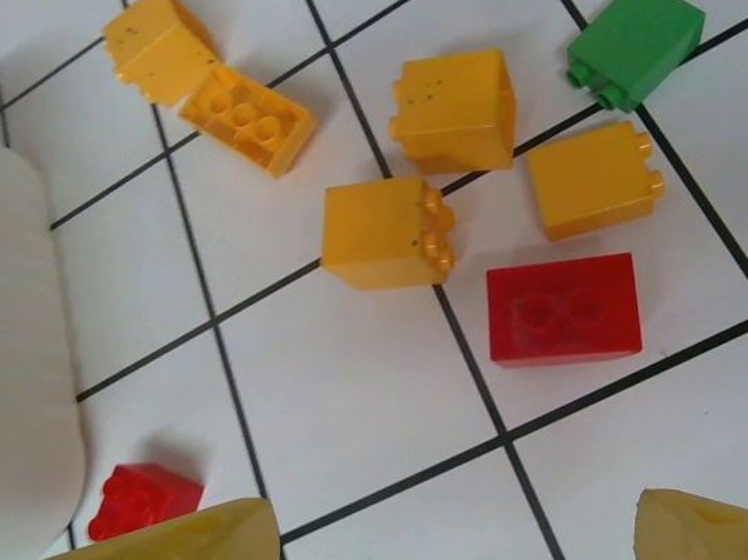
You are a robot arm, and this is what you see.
Tell me which is closer to the gripper's fingertips, the orange-yellow lego at column 451, row 124 or the green lego at column 645, row 33.

orange-yellow lego

In the frame, is the orange-yellow lego at column 451, row 124 to the right or to the left of the orange-yellow brick at column 246, row 116?

right

After a forward step of 400 millimeters, would the gripper's fingertips sit beyond the orange-yellow brick at column 246, row 116?

Yep.

